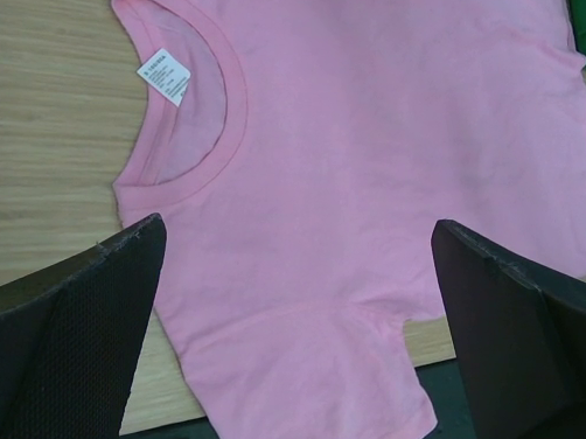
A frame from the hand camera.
Moving straight along its axis, the tool tip reaches the level of the pink fabric at <388, 88> after 0.294 metres.
The fingertips would draw even with the white label after a forward move of 0.215 metres.
In this image, the white label sits on the gripper's left.
In this image, the pink fabric at <388, 88> sits on the gripper's right.
